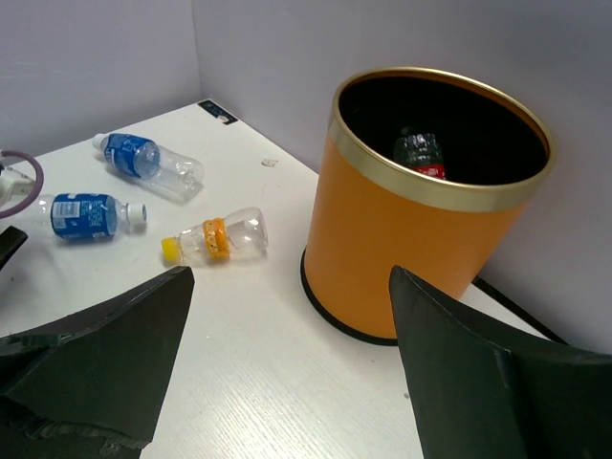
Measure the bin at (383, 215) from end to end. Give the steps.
Actual size: about 34.1 cm
Edge pixels: (317, 309), (477, 82)
Size in the image = sqrt((477 - 317)^2 + (309 - 82)^2) = 278 px
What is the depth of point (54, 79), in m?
0.654
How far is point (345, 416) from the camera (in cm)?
42.2
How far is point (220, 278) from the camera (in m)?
0.529
